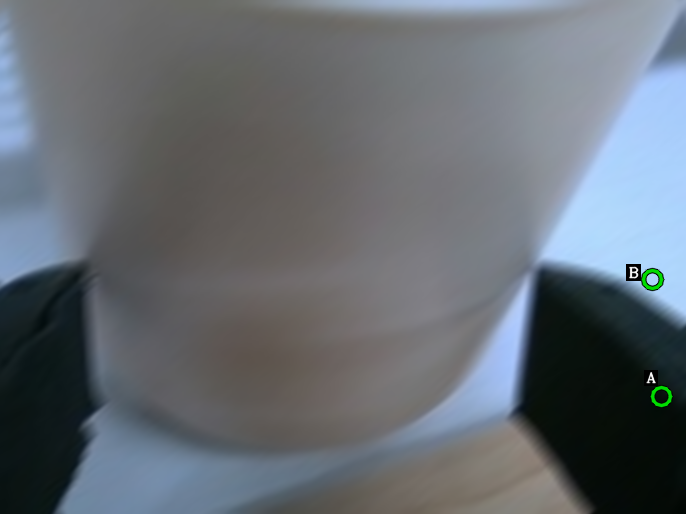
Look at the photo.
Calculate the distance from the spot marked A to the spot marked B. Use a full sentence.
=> A string stretched from the spot marked A to the spot marked B would measure 98 mm.
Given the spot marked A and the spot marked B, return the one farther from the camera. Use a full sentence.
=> Depth comparison of the spot marked A and the spot marked B: the farther is the spot marked B.
